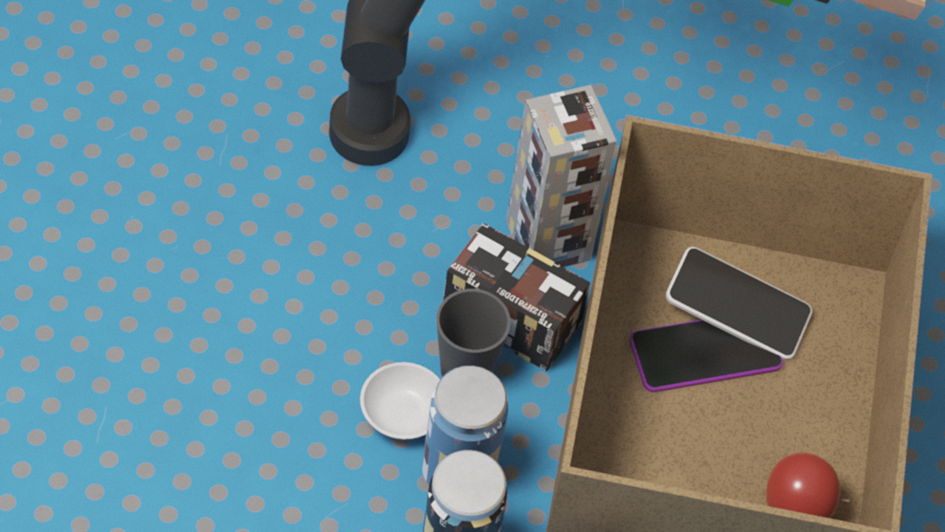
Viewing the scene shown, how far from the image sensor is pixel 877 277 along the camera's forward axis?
242.5 cm

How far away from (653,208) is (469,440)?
39.0cm

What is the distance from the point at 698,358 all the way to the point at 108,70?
691 millimetres

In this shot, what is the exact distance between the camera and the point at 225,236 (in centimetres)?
239.3

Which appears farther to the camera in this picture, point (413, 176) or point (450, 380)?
point (413, 176)

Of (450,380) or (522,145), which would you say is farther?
(522,145)

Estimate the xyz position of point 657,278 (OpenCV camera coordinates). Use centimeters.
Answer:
(18.7, 1.2, 240.3)

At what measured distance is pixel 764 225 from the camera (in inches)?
94.50

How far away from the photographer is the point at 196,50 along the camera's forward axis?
8.260ft

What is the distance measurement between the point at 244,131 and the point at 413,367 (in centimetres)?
34.3

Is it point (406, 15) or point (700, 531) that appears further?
point (406, 15)

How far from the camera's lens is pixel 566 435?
2.151 meters

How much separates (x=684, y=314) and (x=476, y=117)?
31.5 cm

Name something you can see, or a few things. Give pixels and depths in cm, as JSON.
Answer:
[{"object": "jar", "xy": [466, 494], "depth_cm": 209.5}, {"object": "phone", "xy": [696, 356], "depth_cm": 234.6}]

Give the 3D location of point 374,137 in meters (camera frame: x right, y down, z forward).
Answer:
(-0.100, -0.131, 2.431)

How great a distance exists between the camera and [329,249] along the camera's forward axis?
7.854ft

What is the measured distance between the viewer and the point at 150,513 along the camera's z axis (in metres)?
2.218

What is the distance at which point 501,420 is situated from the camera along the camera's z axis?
2.156 m
